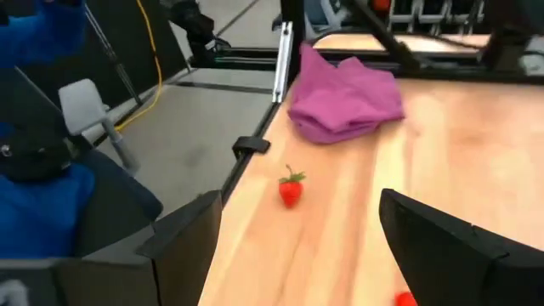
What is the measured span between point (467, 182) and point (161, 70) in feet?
8.12

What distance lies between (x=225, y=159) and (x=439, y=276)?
5.333ft

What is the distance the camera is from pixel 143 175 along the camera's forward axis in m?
1.68

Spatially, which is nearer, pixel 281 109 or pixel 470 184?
pixel 470 184

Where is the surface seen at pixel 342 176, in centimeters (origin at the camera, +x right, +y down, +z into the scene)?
(9.9, 3.0, 38.9)

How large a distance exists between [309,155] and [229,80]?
80.24 inches

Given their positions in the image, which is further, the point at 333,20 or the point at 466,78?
the point at 333,20

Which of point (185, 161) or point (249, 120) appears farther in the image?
point (249, 120)

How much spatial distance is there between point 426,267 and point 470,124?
43.5 cm

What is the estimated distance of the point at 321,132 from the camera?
0.43 m

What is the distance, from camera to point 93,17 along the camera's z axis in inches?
72.41

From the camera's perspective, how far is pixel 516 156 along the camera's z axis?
366mm

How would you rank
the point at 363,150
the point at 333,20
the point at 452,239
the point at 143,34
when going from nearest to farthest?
the point at 452,239 → the point at 363,150 → the point at 333,20 → the point at 143,34

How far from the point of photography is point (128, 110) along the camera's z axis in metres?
2.21

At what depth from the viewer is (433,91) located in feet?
1.59

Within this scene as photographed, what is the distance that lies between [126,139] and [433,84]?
196.7 centimetres

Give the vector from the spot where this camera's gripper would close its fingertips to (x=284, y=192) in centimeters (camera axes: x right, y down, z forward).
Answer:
(0.4, 3.0, 24.7)

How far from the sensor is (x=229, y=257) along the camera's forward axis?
1.081 feet

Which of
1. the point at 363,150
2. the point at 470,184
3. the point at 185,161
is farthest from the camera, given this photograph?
the point at 185,161

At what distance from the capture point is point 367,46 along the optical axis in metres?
0.59

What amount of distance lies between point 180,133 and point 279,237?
5.660ft

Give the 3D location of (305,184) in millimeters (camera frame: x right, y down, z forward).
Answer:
(46, 41, 389)

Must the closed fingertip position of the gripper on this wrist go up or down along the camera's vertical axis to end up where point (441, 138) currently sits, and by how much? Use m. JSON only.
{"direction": "up", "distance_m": 0.043}

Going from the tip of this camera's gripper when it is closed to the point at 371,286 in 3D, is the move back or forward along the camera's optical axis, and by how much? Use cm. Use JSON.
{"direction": "forward", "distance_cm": 17.6}

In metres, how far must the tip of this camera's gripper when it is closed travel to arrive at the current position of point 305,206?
0.26

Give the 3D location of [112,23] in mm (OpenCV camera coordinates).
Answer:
(-1143, -940, 1945)

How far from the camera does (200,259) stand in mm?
83
